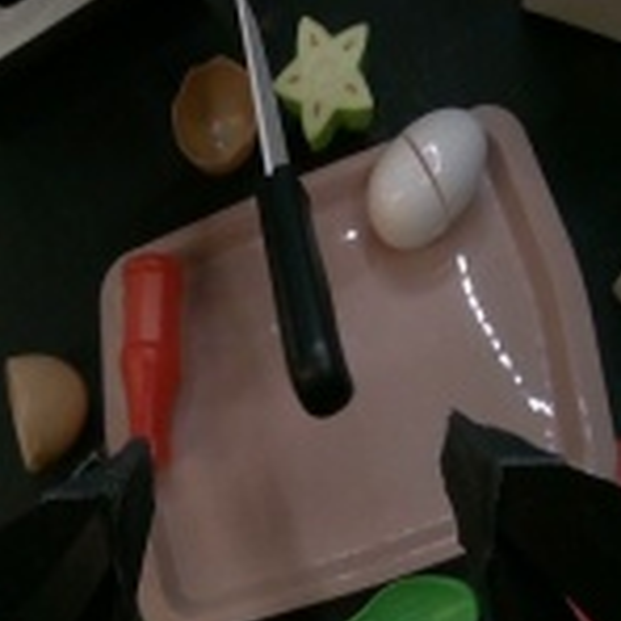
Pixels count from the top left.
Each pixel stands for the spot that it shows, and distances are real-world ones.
pixel [190, 589] / pixel [86, 438] distance: 7.5 cm.
closest between the egg at [430, 174] and pixel [44, 262]: The egg at [430, 174].
can see the star: Yes.
pixel [228, 451] observed depth: 28.9 cm.
